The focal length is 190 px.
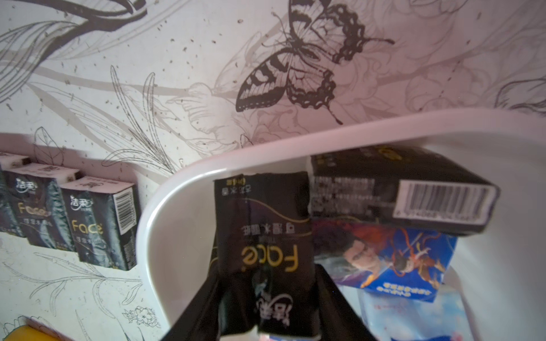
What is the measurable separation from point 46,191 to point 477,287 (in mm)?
281

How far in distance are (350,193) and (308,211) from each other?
0.71 inches

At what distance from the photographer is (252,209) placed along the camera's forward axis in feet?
0.276

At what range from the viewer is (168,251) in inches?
3.53

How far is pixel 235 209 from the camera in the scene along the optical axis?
8.6cm

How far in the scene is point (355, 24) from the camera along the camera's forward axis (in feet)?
0.333

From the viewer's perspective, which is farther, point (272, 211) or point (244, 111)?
point (244, 111)

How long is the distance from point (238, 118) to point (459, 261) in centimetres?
15.5

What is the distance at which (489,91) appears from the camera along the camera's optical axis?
99 millimetres

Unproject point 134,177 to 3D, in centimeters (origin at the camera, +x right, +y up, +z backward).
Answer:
(-10.5, -0.8, -15.1)

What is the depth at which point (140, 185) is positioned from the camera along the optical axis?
15.1 centimetres

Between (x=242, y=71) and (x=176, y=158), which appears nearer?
(x=242, y=71)

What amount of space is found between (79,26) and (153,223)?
14.4 centimetres

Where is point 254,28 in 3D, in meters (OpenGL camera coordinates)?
(-0.008, 0.074, -0.110)

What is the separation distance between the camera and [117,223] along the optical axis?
138 mm

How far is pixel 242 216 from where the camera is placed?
0.085 meters

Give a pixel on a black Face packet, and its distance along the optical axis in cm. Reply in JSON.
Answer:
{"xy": [266, 236], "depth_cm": 8.1}

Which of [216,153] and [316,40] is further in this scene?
[216,153]
